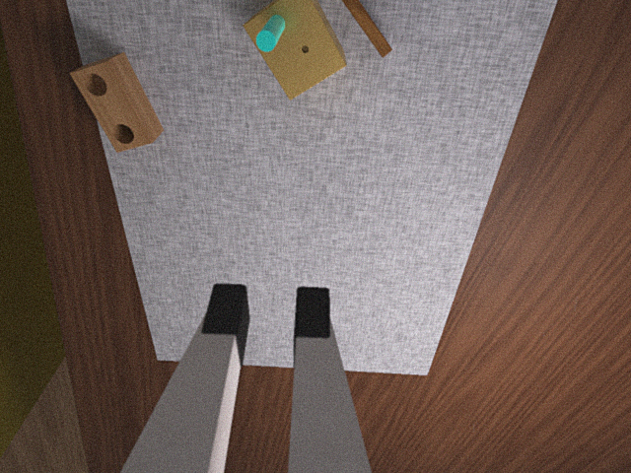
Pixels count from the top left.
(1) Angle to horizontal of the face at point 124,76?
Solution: Around 90 deg.
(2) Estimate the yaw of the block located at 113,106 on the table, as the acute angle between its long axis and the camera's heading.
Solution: Around 18 deg.
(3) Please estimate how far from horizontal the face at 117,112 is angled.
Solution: Around 0 deg.
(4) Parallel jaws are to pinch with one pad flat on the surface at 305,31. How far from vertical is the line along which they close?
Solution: Around 0 deg.
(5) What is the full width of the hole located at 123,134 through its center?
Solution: Around 2 centimeters.
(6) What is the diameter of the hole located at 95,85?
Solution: Around 2 centimeters.
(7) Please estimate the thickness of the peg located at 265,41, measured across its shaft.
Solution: Around 1 centimeter.
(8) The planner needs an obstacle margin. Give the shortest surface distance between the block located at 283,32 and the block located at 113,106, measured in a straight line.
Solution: Around 12 centimeters.
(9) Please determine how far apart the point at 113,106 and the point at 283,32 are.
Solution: Around 17 centimeters.
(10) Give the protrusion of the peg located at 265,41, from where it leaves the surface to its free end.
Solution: Around 7 centimeters.
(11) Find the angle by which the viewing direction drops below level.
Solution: Around 55 deg.
